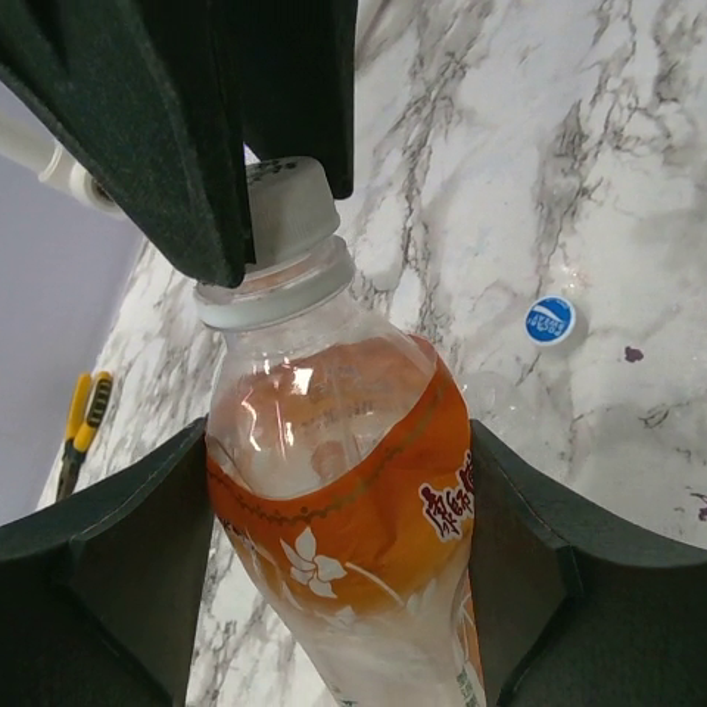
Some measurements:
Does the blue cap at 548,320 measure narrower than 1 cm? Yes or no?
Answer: no
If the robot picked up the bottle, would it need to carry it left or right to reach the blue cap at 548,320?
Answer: right
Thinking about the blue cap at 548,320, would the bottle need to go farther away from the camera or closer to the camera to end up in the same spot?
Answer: farther
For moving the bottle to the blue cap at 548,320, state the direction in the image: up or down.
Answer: up
